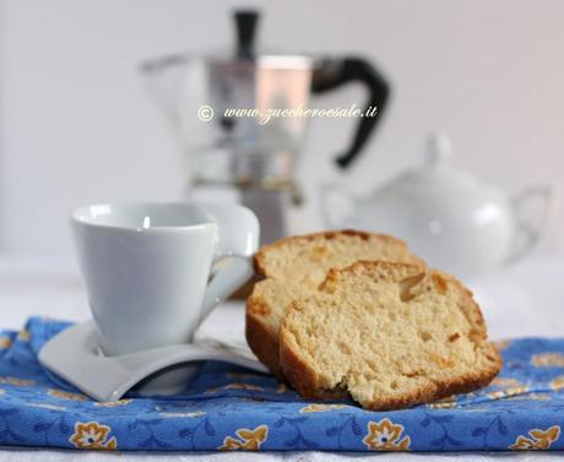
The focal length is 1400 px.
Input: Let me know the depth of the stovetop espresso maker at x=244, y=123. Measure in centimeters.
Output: 104
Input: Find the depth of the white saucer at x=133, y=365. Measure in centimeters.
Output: 66
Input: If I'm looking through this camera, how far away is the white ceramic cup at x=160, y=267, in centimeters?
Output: 66
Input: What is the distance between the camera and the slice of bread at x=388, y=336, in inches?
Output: 26
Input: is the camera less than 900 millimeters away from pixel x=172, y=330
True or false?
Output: True
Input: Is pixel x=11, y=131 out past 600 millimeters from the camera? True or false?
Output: True
